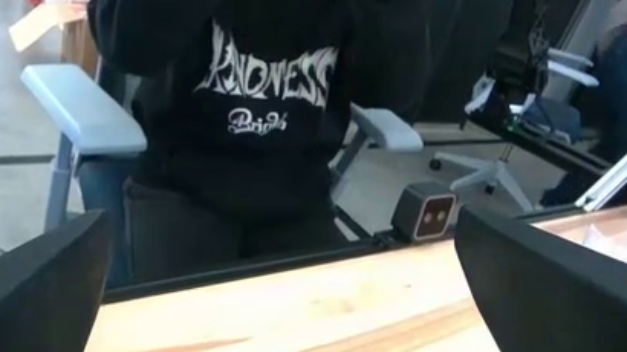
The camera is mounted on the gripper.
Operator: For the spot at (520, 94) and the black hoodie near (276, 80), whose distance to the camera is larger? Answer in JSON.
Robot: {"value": "spot at (520, 94)"}
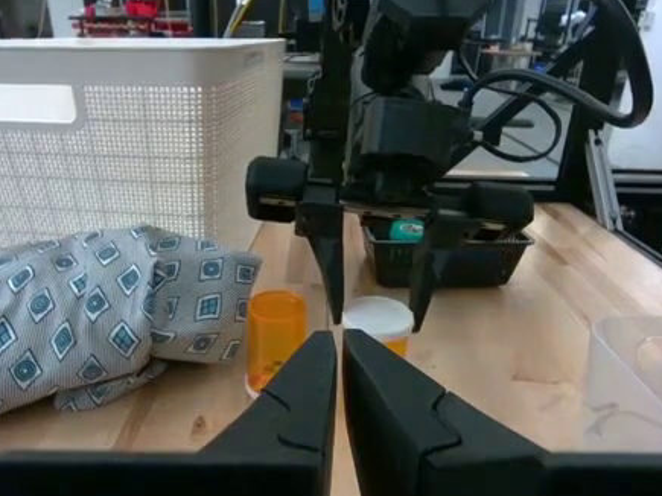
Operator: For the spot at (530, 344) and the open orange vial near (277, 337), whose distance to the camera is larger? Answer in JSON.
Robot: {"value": "spot at (530, 344)"}
